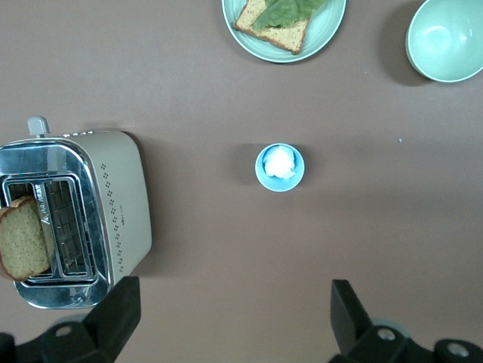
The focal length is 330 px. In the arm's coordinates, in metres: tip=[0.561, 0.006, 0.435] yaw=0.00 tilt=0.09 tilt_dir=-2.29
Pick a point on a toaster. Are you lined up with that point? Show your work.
Toaster: at (83, 176)
Where the gripper would land: (264, 173)
Gap right in the image ≈ -0.238 m
Gap up in the image ≈ 0.022 m
Image right, in the arm's axes = (cos(yaw), sin(yaw)) = (cos(0.00), sin(0.00)) = (1.000, 0.000)
Image up, in the arm's axes = (-sin(yaw), cos(yaw)) = (0.000, 1.000)
Move = gap right × image right + gap up × image up = -0.238 × (1.000, 0.000) + 0.022 × (0.000, 1.000) = (-0.238, 0.022) m
Target = tip + move = (0.561, 0.006) + (-0.238, 0.022) = (0.323, 0.028) m
Distance to move = √((-0.238)² + 0.022²) = 0.239 m
Lined up (within 0.02 m)? 0.239 ≥ 0.02, so no
